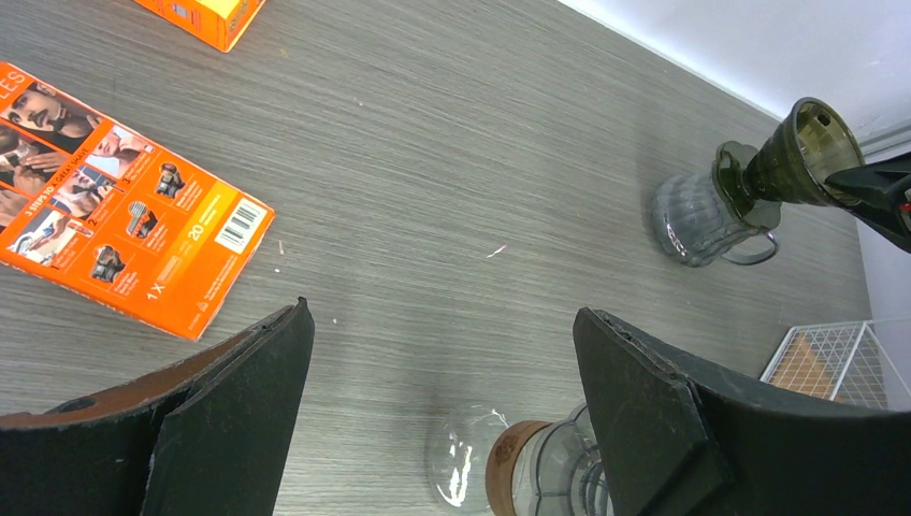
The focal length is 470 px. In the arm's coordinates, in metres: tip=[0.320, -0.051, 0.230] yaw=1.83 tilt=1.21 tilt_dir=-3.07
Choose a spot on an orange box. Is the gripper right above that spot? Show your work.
Orange box: pixel (129, 247)
Where the gripper would land: (316, 362)
Gap right in the picture ~ -0.123 m
Gap up in the picture ~ 0.063 m
Picture right, in the arm's axes = (cos(yaw), sin(yaw)) = (cos(1.83), sin(1.83)) = (-0.256, 0.967)
Picture up, in the arm's axes = (-sin(yaw), cos(yaw)) = (-0.967, -0.256)
Move = gap right * picture right + gap up * picture up = -0.123 * (-0.256, 0.967) + 0.063 * (-0.967, -0.256) = (-0.029, -0.135) m
Goal = tip + move = (0.320, -0.051) + (-0.029, -0.135) = (0.291, -0.186) m
Length of the move = sqrt((-0.029)**2 + (-0.135)**2) = 0.138 m
Lined up (within 0.02 m)? 0.138 >= 0.02, so no
